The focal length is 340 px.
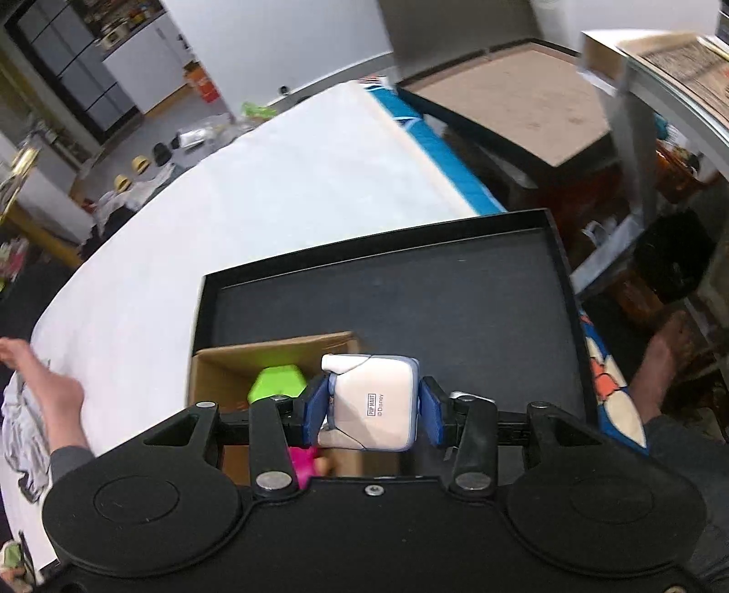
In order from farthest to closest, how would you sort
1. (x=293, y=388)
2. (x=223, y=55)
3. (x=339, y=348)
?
(x=223, y=55), (x=293, y=388), (x=339, y=348)

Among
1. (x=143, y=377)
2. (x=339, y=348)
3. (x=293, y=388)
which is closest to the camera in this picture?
(x=339, y=348)

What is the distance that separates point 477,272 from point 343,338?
0.164 metres

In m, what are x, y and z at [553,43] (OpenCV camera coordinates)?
(0.395, -0.571, 0.506)

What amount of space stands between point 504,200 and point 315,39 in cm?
127.5

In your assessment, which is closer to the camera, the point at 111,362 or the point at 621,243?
the point at 111,362

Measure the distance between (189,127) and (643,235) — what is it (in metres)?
1.901

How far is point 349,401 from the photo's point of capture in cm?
12.8

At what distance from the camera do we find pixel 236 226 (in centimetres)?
46.3

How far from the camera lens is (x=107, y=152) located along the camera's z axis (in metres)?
2.059

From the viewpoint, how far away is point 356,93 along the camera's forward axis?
1.696ft

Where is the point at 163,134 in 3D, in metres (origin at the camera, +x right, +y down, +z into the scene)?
(-1.374, -1.093, 1.703)

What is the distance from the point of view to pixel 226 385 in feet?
0.947

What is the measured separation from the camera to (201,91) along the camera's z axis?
162.8 centimetres

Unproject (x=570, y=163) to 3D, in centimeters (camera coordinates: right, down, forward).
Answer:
(23.9, -17.1, 34.1)

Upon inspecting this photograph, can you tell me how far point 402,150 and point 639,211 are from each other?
15.14 inches

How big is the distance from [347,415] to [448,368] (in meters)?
0.192

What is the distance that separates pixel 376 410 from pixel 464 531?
8.3 centimetres

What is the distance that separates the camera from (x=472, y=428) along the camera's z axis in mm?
78

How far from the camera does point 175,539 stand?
0.120 feet

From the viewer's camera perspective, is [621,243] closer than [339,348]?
No

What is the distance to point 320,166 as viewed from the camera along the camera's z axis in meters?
0.465
